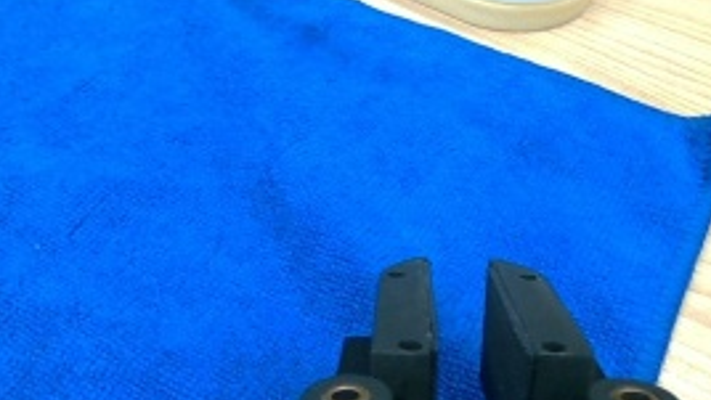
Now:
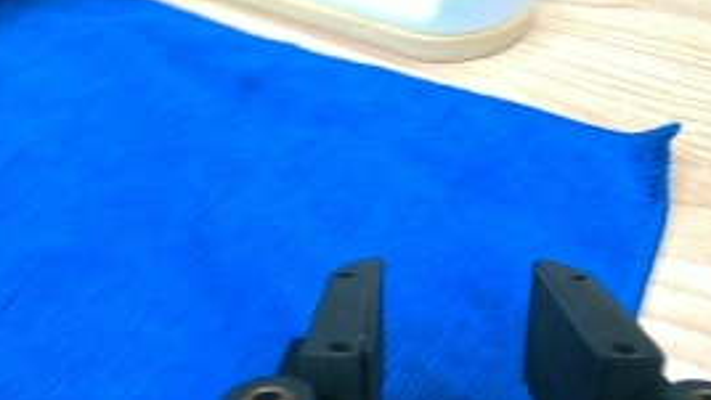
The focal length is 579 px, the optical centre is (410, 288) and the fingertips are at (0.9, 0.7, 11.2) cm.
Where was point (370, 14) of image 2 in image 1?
out of view
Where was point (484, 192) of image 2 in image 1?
[542, 160]
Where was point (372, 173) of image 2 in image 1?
[435, 133]
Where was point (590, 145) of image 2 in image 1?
[646, 124]
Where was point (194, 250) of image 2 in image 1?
[262, 190]
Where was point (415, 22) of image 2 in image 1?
out of view
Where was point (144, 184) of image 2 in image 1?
[211, 122]
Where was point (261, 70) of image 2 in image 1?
[324, 21]
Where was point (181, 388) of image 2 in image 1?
[248, 320]
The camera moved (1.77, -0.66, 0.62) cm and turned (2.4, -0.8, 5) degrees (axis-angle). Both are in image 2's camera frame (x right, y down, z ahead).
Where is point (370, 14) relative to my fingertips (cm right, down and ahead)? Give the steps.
Match in image 1: out of view, so can't triangulate
Depth ≈ 20.8 cm
Right of the camera = (x - centre x) · depth / focal length = (370 - 410) · 20.8 / 579 = -1.4 cm
Down from the camera = (y - centre y) · depth / focal length = (14 - 288) · 20.8 / 579 = -9.8 cm
Offset = (right, down, depth) - fingertips = (-1.4, -9.8, 20.8) - (0.9, 0.7, 11.2) = (-2.3, -10.5, 9.6) cm
Is that point where the fingertips would close? no
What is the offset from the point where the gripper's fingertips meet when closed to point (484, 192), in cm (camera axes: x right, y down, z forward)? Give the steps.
Match in image 1: (542, 160)
Lens distortion: small
Corrected for the turn = (542, 160) rotated by (-2.4, 0.8, -5) degrees = (539, 174)
Disparity in x = 539 - 484 = 55 px
Pixels from centre = 539 - 410 = 129 px
Depth = (focal length · move right - pixels from centre · move ahead) / disparity = (579 · 1.77 - 129 · 0.62) / 55 = (1024.83 - 79.98) / 55 = 944.85 / 55 = 17.2 cm
Right of the camera = (x - centre x) · depth / focal length = (484 - 410) · 17.2 / 579 = 2.2 cm
Down from the camera = (y - centre y) · depth / focal length = (192 - 288) · 17.2 / 579 = -2.9 cm
Offset = (right, down, depth) - fingertips = (2.2, -2.9, 17.2) - (0.9, 0.7, 11.2) = (1.3, -3.6, 6.0) cm
Is that point where the fingertips would close? no
